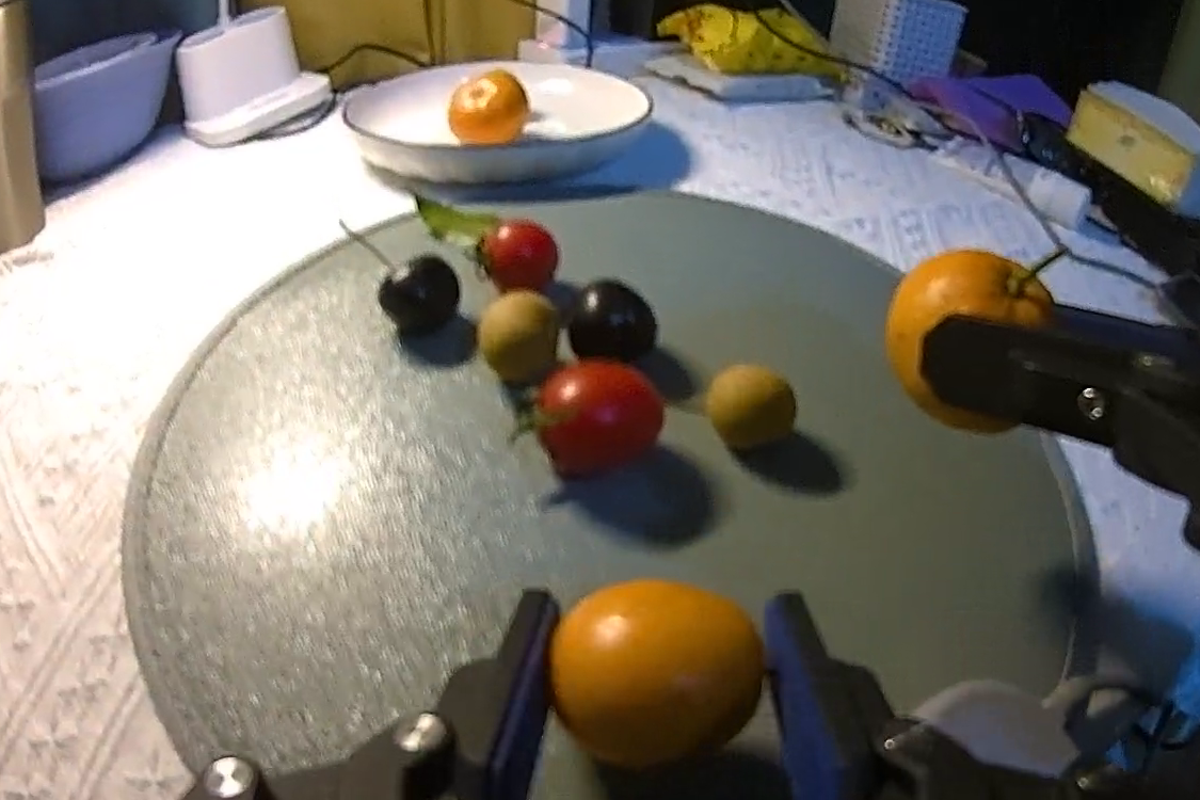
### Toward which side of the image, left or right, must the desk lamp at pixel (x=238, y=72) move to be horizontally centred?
right

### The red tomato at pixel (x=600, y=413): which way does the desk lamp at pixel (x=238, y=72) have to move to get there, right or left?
right

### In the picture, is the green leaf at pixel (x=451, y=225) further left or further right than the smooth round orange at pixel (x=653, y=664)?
left

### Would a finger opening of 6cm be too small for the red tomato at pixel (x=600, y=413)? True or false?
false

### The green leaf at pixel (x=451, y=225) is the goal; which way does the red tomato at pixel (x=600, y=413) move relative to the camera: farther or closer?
farther

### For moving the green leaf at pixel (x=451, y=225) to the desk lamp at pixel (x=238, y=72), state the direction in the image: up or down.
up

